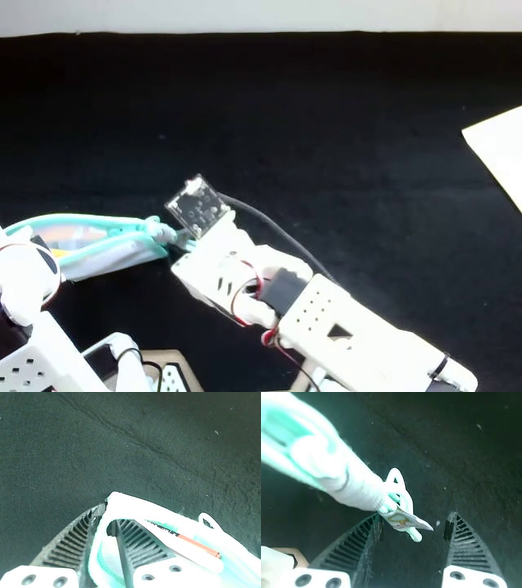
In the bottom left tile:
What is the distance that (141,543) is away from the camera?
0.09m

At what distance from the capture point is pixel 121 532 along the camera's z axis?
0.10m

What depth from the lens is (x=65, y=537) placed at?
0.308ft

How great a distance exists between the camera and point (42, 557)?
8.0 centimetres

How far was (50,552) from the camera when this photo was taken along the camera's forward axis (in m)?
0.08

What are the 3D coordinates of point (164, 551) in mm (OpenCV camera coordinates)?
(16, 28, 85)

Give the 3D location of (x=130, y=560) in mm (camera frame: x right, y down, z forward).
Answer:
(0, 32, 83)

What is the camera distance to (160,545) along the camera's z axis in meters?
0.09

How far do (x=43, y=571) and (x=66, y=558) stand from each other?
14 millimetres

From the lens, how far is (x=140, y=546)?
90 mm

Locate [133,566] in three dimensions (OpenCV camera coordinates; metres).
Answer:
(0.001, 0.033, 0.080)

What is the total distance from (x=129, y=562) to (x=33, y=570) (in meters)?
0.04

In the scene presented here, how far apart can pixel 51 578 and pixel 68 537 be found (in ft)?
0.09

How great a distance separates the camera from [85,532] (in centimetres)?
10.0

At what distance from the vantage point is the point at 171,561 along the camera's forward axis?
77 millimetres
